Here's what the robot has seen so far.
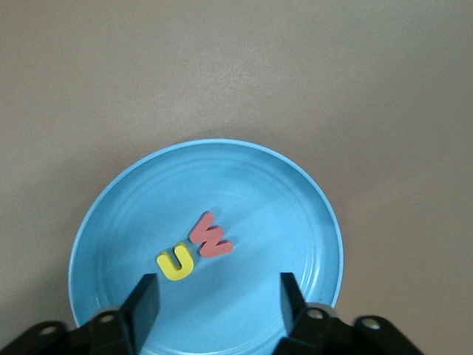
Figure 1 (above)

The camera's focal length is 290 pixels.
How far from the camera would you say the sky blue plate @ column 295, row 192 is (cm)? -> The distance from the camera to the sky blue plate @ column 295, row 192 is 22.0 centimeters.
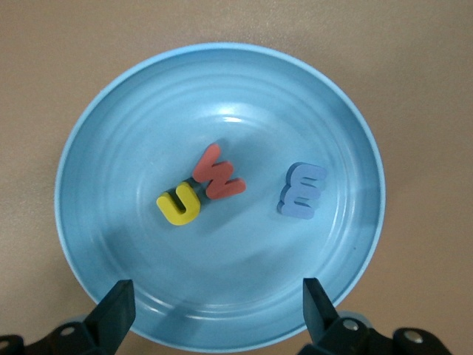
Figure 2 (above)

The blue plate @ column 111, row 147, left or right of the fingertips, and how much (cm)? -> Laterally, the blue plate @ column 111, row 147 lies away from the gripper tips by 6.5 centimeters left.
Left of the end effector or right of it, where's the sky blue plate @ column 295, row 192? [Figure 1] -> To bring the tool in line with the sky blue plate @ column 295, row 192, nudge it right.
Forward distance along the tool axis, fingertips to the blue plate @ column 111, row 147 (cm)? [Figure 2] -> The remaining forward travel before the fingers are even with the blue plate @ column 111, row 147 is 1.6 centimeters.
